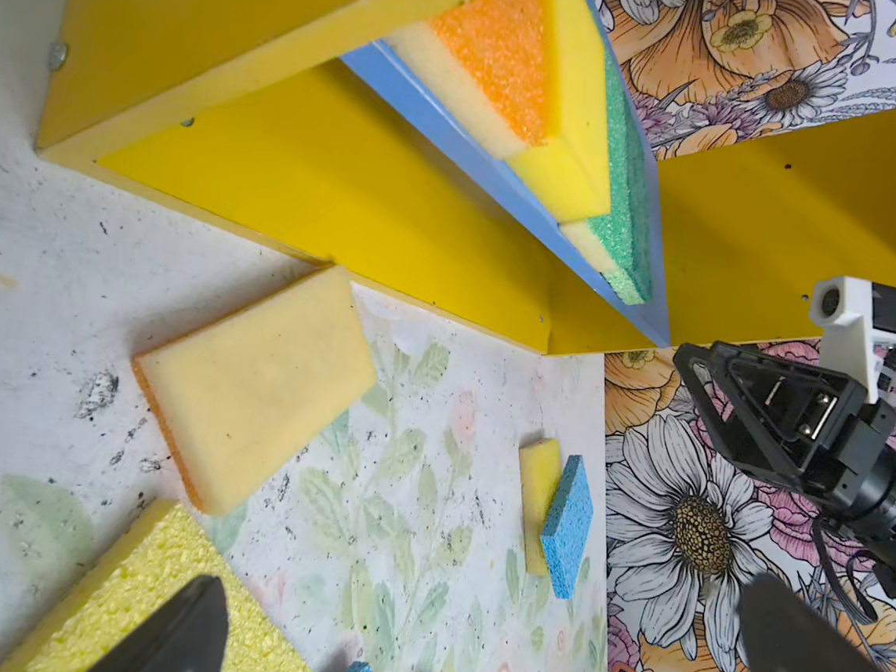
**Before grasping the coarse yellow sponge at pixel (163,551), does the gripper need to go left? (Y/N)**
Y.

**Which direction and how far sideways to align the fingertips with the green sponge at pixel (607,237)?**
6.4 cm right.

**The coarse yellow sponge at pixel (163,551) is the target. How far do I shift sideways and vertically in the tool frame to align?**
12.2 cm left; 8.2 cm down.

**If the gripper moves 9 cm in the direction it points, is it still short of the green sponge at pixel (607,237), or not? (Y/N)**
Y.

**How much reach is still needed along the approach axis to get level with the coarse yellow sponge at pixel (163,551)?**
8.2 cm.

